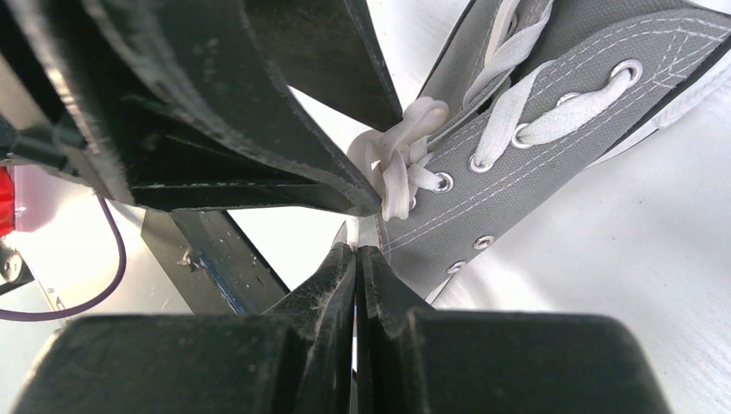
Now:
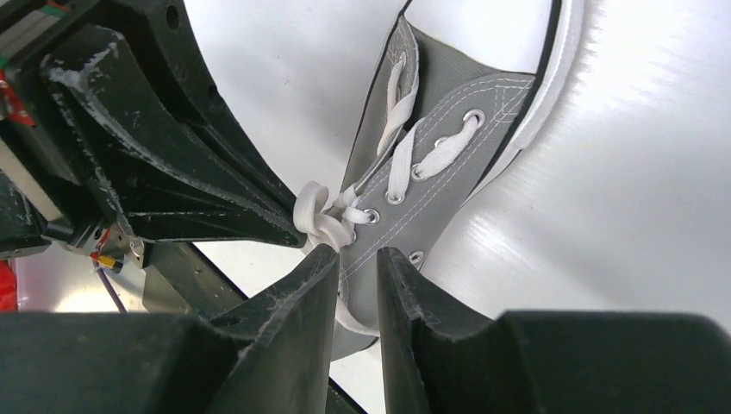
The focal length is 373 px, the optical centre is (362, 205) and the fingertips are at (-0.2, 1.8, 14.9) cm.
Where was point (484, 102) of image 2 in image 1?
[651, 51]
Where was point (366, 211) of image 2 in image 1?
[438, 175]
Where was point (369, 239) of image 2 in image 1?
[431, 210]
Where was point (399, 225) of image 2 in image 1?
[475, 199]
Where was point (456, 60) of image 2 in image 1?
out of view
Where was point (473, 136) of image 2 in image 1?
[617, 99]
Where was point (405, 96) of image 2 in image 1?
[529, 26]
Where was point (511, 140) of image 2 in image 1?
[658, 113]
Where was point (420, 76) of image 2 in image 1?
[555, 1]
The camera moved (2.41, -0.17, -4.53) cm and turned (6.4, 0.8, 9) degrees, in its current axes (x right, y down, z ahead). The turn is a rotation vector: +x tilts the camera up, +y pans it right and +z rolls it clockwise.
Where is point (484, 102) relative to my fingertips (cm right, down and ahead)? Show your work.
In image 1: (651, 51)
Lens distortion: small
With the camera's turn undone = (651, 51) rotated by (-6.4, -0.8, -9) degrees = (607, 59)
Shift in x = 607 - 484 = 123 px
Pixels from centre = 607 - 362 = 245 px
Depth = (focal length · move right - pixels from centre · move ahead) / shift = (373 · 2.41 - 245 · (-4.53)) / 123 = (898.93 - (-1109.85)) / 123 = 2008.78 / 123 = 16.3 cm
Right of the camera = (x - centre x) · depth / focal length = (484 - 362) · 16.3 / 373 = 5.3 cm
Down from the camera = (y - centre y) · depth / focal length = (102 - 205) · 16.3 / 373 = -4.5 cm
Offset = (right, down, depth) - fingertips = (5.3, -4.5, 16.3) - (-0.2, 1.8, 14.9) = (5.5, -6.3, 1.4) cm
Between the fingers? no
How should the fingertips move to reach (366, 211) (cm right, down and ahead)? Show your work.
In image 1: (438, 175)
Lens distortion: small
With the camera's turn undone = (438, 175) rotated by (-6.4, -0.8, -9) degrees = (430, 206)
Shift in x = 430 - 366 = 64 px
Pixels from centre = 430 - 362 = 68 px
Depth = (focal length · move right - pixels from centre · move ahead) / shift = (373 · 2.41 - 68 · (-4.53)) / 64 = (898.93 - (-308.04)) / 64 = 1206.97 / 64 = 18.9 cm
Right of the camera = (x - centre x) · depth / focal length = (366 - 362) · 18.9 / 373 = 0.2 cm
Down from the camera = (y - centre y) · depth / focal length = (211 - 205) · 18.9 / 373 = 0.3 cm
Offset = (right, down, depth) - fingertips = (0.2, 0.3, 18.9) - (-0.2, 1.8, 14.9) = (0.4, -1.5, 4.0) cm
Between the fingers? no
